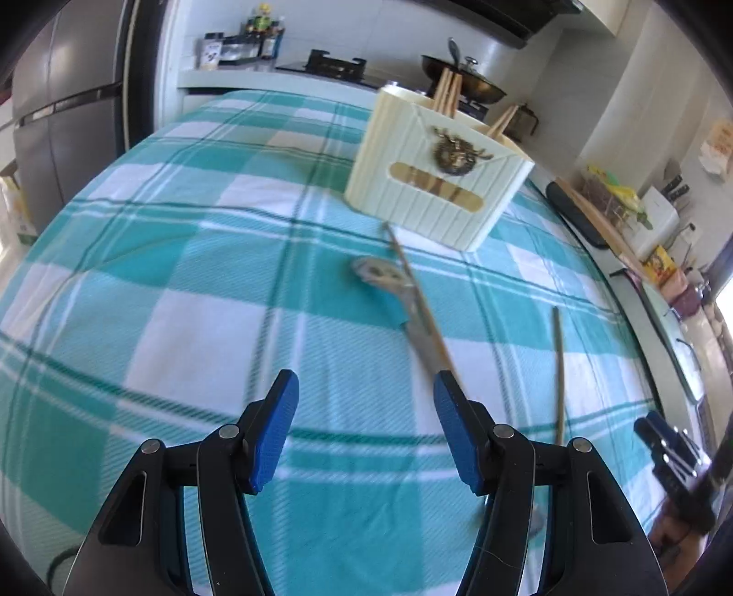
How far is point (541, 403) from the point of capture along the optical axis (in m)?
0.195

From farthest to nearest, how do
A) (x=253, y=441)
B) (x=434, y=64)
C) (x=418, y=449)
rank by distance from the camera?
1. (x=434, y=64)
2. (x=418, y=449)
3. (x=253, y=441)

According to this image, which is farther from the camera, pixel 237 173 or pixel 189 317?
pixel 237 173

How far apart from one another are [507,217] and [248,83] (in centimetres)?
66.3

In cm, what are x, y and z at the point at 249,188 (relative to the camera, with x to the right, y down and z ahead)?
(-11.5, -11.6, 25.3)

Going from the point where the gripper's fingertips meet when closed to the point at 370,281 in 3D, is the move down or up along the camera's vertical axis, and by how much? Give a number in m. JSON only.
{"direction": "up", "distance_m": 0.051}

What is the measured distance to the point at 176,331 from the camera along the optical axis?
0.479 ft

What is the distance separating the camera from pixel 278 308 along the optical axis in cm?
18.0

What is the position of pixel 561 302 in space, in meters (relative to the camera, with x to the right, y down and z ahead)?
(0.263, -0.002, 0.310)

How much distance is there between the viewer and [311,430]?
0.457 ft

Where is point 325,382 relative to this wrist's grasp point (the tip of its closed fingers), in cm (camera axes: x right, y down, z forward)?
(-2.2, 1.1, 2.9)

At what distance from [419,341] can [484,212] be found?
0.149 m

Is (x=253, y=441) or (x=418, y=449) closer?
(x=253, y=441)

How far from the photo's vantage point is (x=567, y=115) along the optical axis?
0.700 metres

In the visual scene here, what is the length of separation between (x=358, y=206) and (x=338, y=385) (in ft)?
0.607

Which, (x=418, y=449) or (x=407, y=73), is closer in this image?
(x=418, y=449)

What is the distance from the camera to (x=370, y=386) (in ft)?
0.547

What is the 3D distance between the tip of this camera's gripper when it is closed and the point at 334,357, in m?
0.045

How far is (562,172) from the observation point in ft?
2.530

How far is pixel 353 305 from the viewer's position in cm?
20.2

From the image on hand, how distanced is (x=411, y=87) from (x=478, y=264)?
110.1 cm

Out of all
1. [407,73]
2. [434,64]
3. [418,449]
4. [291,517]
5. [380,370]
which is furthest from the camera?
[407,73]

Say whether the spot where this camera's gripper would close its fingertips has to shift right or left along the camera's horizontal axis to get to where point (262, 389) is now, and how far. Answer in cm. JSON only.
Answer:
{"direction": "left", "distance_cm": 5.6}

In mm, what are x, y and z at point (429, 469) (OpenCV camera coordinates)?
(38, 97, 141)

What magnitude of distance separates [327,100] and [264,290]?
1.981 ft

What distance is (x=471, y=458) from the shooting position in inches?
2.55

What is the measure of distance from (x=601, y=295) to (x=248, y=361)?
55.0 centimetres
